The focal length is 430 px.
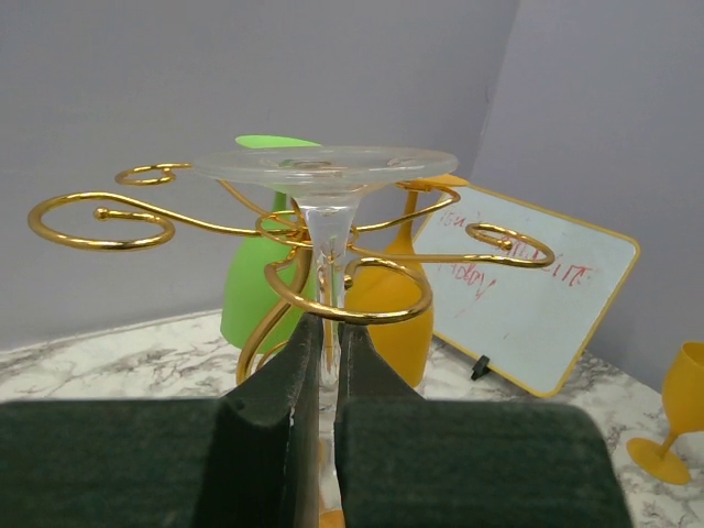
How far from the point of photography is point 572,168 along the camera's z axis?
0.828 meters

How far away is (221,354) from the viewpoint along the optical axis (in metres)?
0.626

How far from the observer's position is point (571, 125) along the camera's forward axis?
817 mm

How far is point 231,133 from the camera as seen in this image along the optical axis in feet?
2.029

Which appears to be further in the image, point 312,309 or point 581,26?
point 581,26

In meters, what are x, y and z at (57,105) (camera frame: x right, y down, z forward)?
(-0.338, -0.187, 0.484)

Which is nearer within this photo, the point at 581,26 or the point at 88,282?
the point at 88,282

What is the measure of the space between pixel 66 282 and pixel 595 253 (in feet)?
2.513

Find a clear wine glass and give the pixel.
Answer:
(327, 226)

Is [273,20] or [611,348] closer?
[273,20]

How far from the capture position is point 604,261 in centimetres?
64.9

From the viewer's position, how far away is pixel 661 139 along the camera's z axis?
2.318ft

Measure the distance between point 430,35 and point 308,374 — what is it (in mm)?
804

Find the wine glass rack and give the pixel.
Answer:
(363, 298)

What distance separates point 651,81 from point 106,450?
2.964ft

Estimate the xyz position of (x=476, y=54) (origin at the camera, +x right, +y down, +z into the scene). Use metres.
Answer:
(0.240, -0.426, 0.848)

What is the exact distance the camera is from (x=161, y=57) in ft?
1.715

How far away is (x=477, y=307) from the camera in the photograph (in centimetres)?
71.6

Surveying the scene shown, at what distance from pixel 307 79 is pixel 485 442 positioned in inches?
27.35
